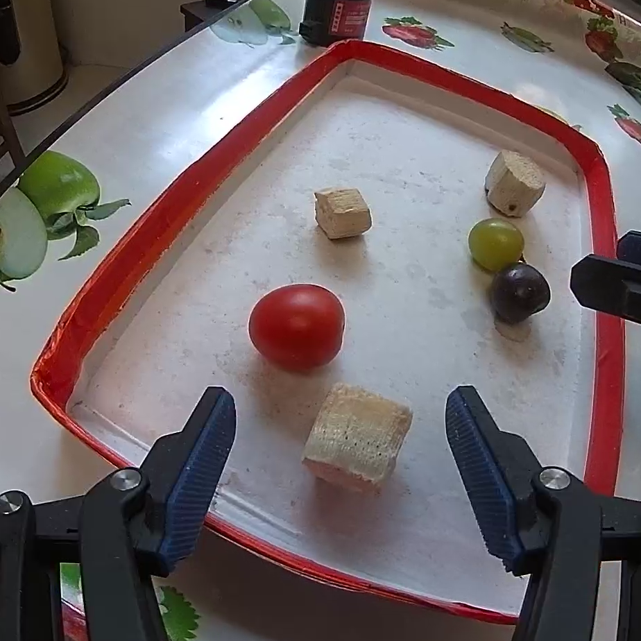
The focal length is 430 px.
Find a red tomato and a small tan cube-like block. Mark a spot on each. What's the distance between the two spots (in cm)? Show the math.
Red tomato: pixel (297, 325), depth ≈ 14.3 cm
Small tan cube-like block: pixel (359, 431), depth ≈ 12.3 cm
Gap across the image ≈ 3.6 cm
Depth gap = 14.3 - 12.3 = 2.0 cm
Straight-line distance = √(gap across the image² + depth gap²) = √(3.6² + 2.0²) = 4.1 cm
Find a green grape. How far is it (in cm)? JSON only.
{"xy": [493, 240], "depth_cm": 19.1}
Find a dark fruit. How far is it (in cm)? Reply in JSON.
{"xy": [520, 290], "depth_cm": 17.5}
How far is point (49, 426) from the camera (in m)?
0.128
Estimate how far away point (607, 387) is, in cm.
15.5
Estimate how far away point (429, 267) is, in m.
0.201
